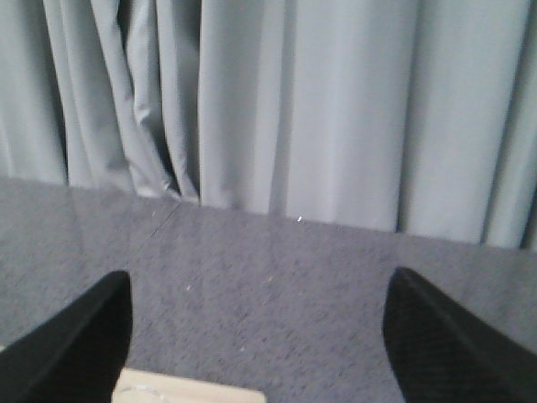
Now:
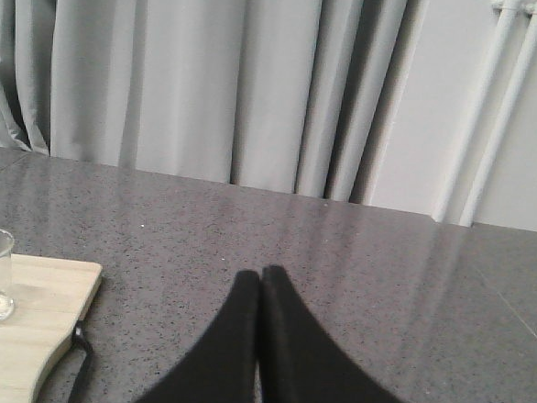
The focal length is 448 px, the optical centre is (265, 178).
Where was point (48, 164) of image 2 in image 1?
[199, 219]
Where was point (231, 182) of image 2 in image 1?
[398, 228]
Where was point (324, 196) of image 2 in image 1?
[524, 246]
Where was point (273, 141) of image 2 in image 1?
[455, 181]
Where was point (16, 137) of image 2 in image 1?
[168, 187]
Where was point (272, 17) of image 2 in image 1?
[454, 27]
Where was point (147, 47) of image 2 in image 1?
[296, 79]
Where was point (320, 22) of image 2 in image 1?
[526, 26]
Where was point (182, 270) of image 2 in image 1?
[360, 393]
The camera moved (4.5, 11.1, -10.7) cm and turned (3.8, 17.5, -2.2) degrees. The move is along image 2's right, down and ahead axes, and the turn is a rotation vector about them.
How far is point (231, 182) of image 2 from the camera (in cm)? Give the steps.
Match in image 1: (398, 228)
Lens distortion: small
With the camera's turn undone = (398, 228) rotated by (-3.8, -17.5, 2.2) degrees = (256, 258)
Disparity in y = 258 - 182 = 76 px
Pixels from centre = 258 - 178 = 80 px
Depth = (focal length · move down - pixels from centre · move ahead) / disparity = (448 · 11.1 - 80 · (-10.7)) / 76 = (4972.8 - (-856)) / 76 = 5828.8 / 76 = 76.7 cm
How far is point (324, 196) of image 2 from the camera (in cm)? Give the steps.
Match in image 1: (524, 246)
Lens distortion: small
With the camera's turn undone = (524, 246) rotated by (-3.8, -17.5, 2.2) degrees = (364, 274)
Disparity in y = 274 - 196 = 78 px
Pixels from centre = 274 - 178 = 96 px
Depth = (focal length · move down - pixels from centre · move ahead) / disparity = (448 · 11.1 - 96 · (-10.7)) / 78 = (4972.8 - (-1027.2)) / 78 = 6000 / 78 = 76.9 cm
